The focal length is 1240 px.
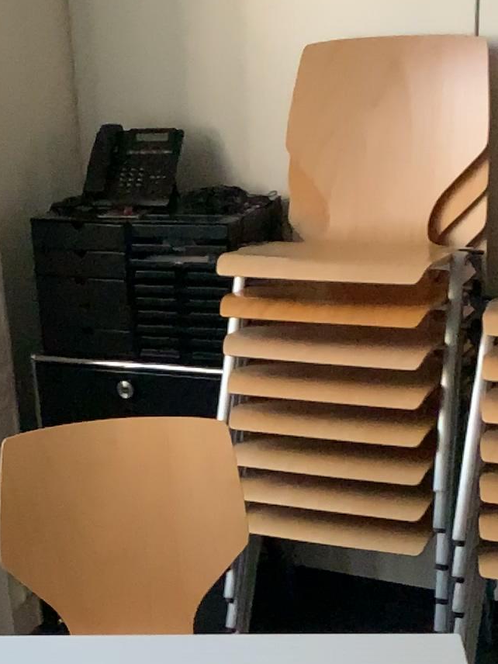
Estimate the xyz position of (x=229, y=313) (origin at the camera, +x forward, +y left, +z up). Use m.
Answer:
(2.43, 0.04, 0.03)

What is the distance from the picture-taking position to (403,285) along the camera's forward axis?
2.39 metres

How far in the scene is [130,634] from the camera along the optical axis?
214cm

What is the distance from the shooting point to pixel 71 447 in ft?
7.01

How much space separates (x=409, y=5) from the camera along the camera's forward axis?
274cm

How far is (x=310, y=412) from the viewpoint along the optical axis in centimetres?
255

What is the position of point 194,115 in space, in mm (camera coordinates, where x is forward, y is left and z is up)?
(3021, 132, 511)

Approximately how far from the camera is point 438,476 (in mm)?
2446

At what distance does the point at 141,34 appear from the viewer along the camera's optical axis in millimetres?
3035

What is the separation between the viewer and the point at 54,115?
10.3 feet

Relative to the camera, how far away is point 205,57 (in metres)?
2.97
